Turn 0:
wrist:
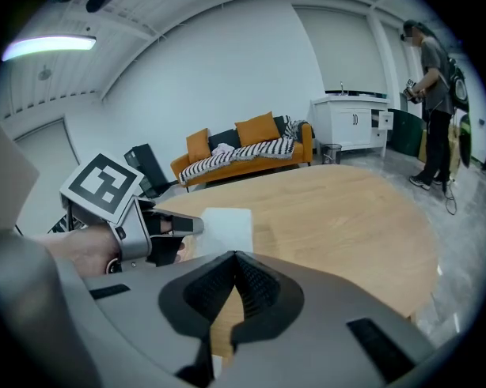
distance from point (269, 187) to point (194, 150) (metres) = 1.600
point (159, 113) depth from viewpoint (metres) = 1.562
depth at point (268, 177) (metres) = 0.453
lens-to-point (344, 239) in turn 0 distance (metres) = 0.177
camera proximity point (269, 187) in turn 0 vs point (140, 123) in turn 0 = point (269, 187) in turn 0
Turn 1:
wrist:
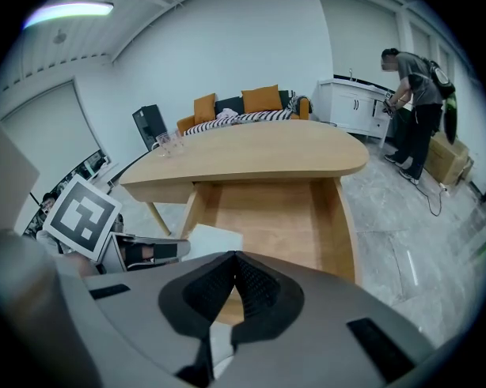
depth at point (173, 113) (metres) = 1.888
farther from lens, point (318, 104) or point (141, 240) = point (318, 104)
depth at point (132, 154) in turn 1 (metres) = 2.155
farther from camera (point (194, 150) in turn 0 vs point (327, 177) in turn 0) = point (194, 150) in turn 0
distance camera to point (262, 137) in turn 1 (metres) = 0.364
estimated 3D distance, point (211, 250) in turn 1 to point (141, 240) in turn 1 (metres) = 0.115
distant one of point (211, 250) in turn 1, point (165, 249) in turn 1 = point (211, 250) in turn 1
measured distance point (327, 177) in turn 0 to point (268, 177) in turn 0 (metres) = 0.207
